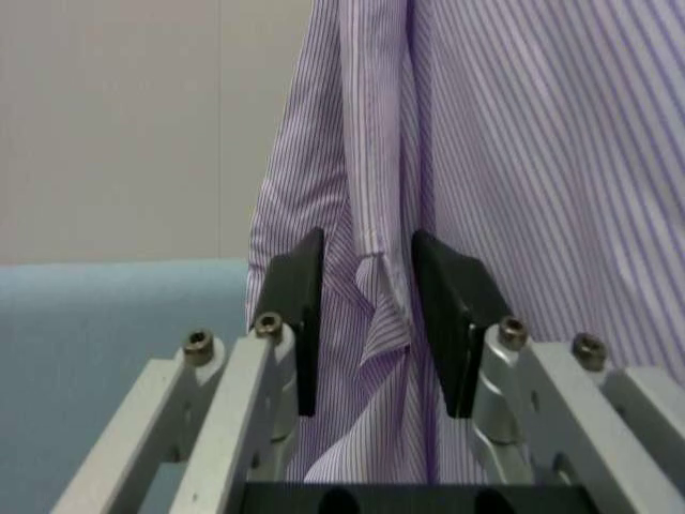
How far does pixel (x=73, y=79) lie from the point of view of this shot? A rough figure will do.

50cm

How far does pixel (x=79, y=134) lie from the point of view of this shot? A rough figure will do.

51cm

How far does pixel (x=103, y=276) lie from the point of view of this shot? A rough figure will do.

50cm

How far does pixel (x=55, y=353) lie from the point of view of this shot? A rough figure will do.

46cm

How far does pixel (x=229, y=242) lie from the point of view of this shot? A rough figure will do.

60cm

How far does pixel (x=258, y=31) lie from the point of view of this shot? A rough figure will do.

61cm

